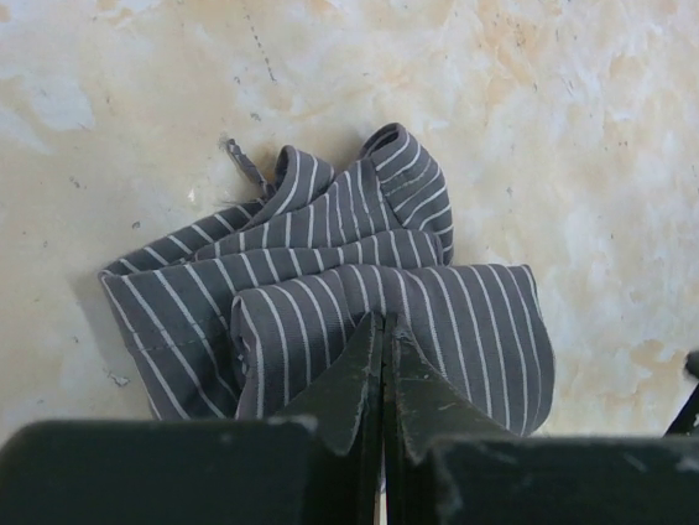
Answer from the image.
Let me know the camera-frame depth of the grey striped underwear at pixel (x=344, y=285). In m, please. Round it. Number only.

0.15

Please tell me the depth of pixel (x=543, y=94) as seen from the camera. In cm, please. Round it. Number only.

23

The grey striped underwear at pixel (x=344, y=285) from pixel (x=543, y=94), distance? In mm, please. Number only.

146

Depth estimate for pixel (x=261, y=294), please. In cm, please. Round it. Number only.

14

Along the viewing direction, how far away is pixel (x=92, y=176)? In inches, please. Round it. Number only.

6

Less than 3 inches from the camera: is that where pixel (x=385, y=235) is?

No

